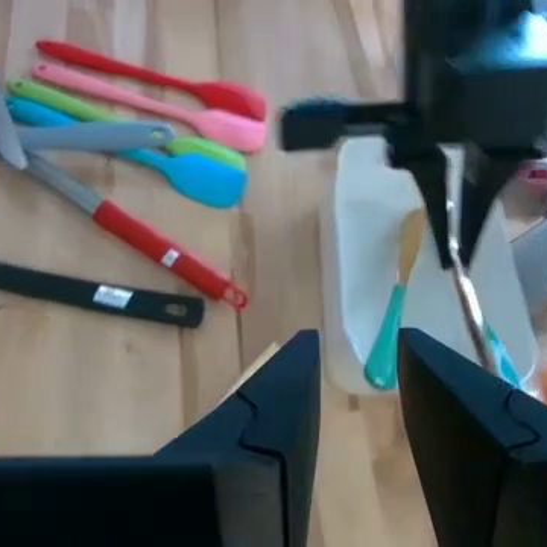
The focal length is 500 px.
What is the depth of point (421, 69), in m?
0.214
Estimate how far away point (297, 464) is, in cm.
6.6
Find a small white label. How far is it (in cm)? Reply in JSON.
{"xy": [113, 297], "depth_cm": 35.4}
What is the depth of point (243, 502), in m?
0.038
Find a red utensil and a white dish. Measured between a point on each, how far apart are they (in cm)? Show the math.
Red utensil: at (224, 96), depth ≈ 46.4 cm
White dish: at (376, 192), depth ≈ 44.1 cm
Gap across the image ≈ 16.8 cm
Depth gap = 46.4 - 44.1 = 2.3 cm
Straight-line distance = √(gap across the image² + depth gap²) = √(16.8² + 2.3²) = 17.0 cm
